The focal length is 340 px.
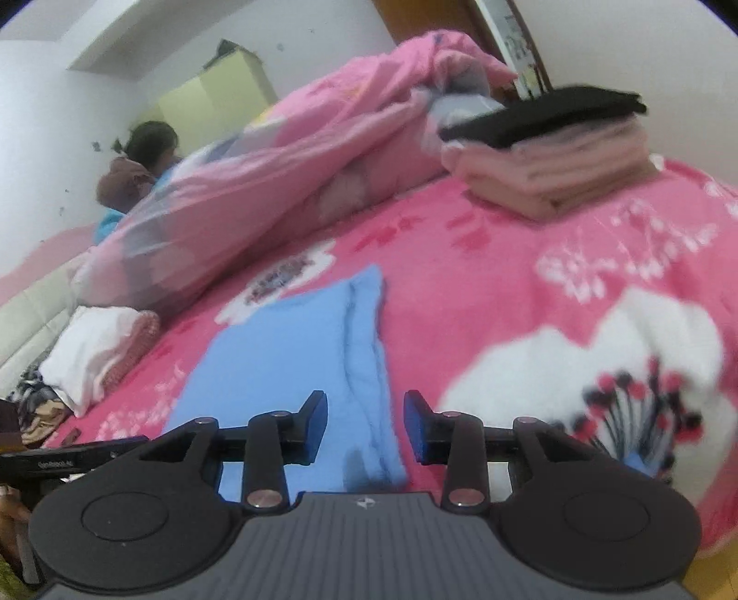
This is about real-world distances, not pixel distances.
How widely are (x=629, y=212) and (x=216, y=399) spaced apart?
17.24 inches

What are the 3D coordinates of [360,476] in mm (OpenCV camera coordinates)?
(-3, 75, 153)

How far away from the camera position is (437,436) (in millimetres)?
90

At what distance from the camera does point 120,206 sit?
86.9 centimetres

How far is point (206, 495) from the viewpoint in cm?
5.4

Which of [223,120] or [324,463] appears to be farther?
[223,120]

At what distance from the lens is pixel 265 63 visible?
199.7cm

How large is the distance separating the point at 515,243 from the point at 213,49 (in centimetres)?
292.3

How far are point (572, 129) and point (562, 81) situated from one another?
165.2cm

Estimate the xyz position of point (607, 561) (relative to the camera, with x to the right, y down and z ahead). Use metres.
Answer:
(0.039, 0.039, 0.035)

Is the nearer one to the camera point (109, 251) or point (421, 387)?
point (421, 387)

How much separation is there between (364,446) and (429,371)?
7.1 cm

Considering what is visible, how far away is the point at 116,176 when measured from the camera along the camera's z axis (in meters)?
0.86

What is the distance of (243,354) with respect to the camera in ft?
1.13

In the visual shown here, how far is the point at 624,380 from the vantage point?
0.14 metres

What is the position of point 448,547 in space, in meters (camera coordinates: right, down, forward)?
(0.013, 0.037, 0.046)

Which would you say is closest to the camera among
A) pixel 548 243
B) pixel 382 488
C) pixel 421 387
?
pixel 382 488

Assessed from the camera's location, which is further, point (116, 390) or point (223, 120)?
point (223, 120)

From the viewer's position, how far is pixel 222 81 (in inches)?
69.27

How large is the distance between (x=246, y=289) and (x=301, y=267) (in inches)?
5.18

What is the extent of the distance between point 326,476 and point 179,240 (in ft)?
1.99

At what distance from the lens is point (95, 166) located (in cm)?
149.2

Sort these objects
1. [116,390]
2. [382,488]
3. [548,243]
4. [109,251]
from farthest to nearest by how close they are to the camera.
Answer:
1. [109,251]
2. [116,390]
3. [548,243]
4. [382,488]
